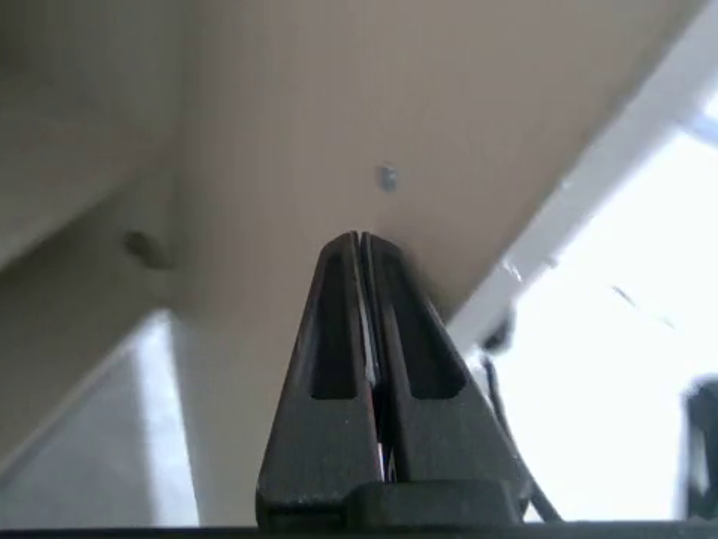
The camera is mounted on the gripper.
The spot at pixel column 93, row 276 sits 60.9 cm from the camera.
The photo places the spot at pixel column 23, row 65 at a depth of 45.0 cm.
Seen from the camera, of the spot at pixel column 54, row 59 and the spot at pixel column 5, row 220 the further one is the spot at pixel column 54, row 59.
In this image, the depth of the spot at pixel column 136, row 128 is roughly 45.8 cm.
The camera depth at the spot at pixel column 59, row 98 is 45.5 cm.
